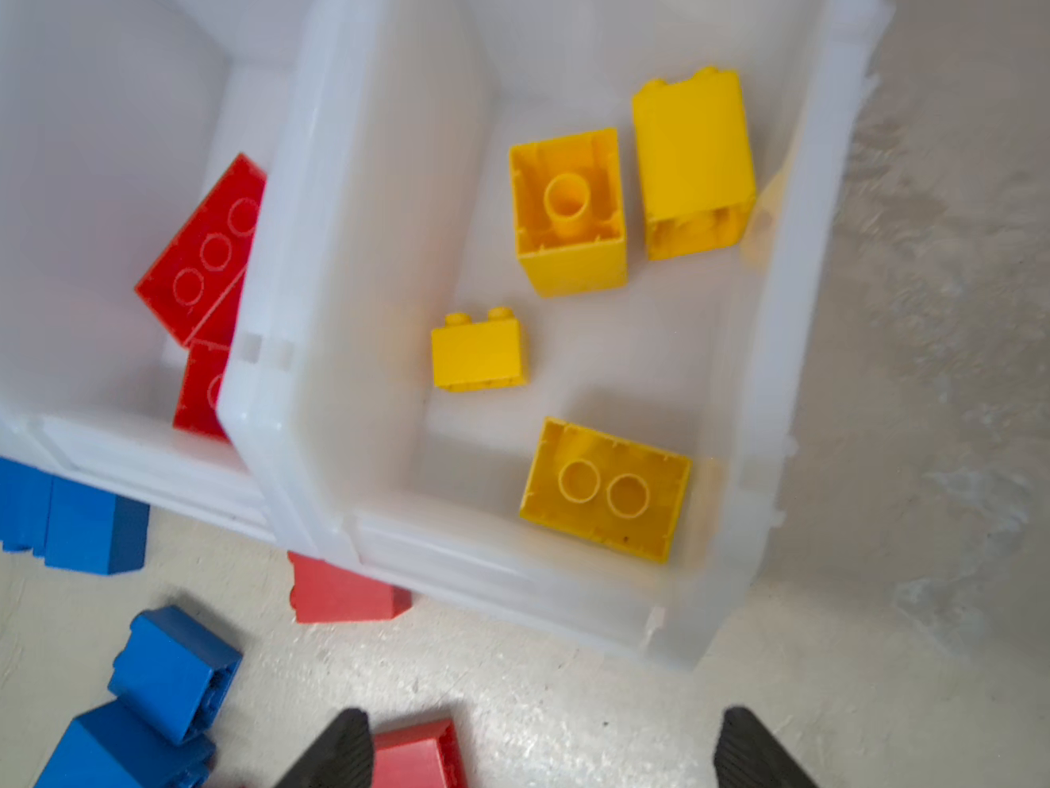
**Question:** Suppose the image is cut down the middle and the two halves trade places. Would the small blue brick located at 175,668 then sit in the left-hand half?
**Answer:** No

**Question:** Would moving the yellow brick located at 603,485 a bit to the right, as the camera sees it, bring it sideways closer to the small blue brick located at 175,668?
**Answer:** No

